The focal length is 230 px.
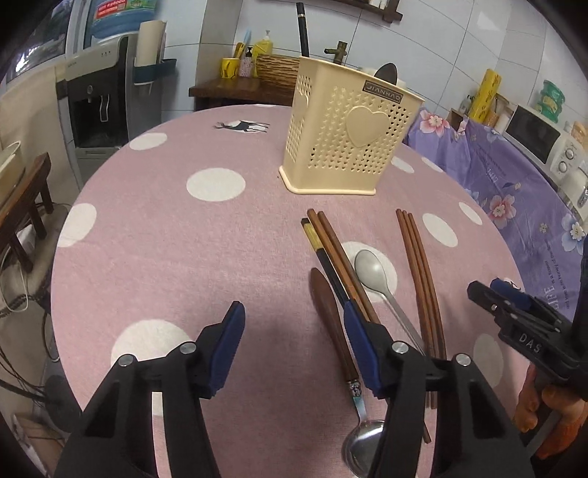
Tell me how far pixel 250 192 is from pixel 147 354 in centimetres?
19.6

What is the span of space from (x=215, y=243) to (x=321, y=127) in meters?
0.15

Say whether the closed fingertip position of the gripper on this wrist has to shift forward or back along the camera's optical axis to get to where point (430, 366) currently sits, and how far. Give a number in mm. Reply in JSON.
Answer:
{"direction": "back", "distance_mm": 65}

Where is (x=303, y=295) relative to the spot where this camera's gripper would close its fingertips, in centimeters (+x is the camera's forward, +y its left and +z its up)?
(4.6, -0.7, -0.4)

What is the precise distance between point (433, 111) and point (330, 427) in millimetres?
1492

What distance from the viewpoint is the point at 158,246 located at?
175 mm

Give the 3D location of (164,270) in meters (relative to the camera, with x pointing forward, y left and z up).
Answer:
(0.162, 0.106, -0.019)

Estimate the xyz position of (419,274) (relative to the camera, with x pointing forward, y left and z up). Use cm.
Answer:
(21.4, -13.4, -3.0)

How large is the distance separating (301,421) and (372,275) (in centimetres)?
13.2

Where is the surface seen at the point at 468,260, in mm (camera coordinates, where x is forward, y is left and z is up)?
(262, -258, -21)

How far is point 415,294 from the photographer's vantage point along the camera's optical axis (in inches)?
7.87

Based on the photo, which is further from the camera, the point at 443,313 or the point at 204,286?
the point at 443,313

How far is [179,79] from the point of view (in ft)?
2.05

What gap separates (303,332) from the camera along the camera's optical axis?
15.6 cm

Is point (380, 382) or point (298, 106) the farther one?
point (298, 106)

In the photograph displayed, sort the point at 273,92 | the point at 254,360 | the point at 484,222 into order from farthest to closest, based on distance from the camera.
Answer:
the point at 273,92, the point at 484,222, the point at 254,360

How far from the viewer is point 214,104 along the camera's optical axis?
2.244 ft

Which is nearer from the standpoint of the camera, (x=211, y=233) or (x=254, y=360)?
(x=254, y=360)

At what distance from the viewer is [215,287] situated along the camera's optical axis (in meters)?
0.16

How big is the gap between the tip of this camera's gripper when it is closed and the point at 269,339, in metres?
0.04

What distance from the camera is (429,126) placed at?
0.67 meters

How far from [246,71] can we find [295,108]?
926 mm

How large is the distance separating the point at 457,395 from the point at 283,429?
0.355 feet

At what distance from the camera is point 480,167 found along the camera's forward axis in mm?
730

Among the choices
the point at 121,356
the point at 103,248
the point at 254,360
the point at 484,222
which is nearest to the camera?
the point at 121,356

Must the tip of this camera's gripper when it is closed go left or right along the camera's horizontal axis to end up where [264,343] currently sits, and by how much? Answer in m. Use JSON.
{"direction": "left", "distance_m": 0.020}

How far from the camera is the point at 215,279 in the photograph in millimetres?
168
